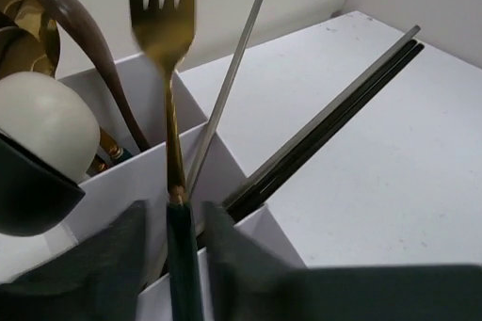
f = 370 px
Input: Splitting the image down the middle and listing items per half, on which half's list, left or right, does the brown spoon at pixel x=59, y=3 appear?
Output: left
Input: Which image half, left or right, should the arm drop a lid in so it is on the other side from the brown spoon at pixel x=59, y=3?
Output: right
